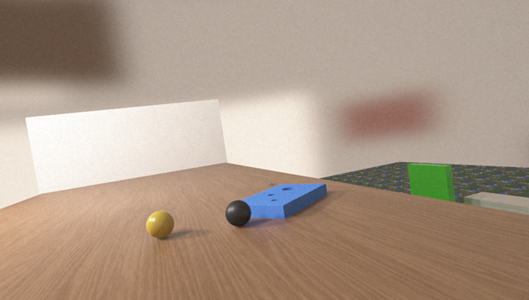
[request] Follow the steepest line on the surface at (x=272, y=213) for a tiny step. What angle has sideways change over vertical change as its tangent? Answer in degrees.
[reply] 0
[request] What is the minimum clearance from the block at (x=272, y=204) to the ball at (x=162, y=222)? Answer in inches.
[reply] 4.3
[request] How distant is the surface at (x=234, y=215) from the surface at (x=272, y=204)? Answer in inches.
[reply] 3.0
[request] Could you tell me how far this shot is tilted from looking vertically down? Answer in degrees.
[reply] 87
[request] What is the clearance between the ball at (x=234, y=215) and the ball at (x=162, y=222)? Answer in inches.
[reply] 3.4
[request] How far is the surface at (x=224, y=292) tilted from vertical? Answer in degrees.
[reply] 90
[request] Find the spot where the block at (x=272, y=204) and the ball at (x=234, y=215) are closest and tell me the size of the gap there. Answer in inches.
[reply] 0.9
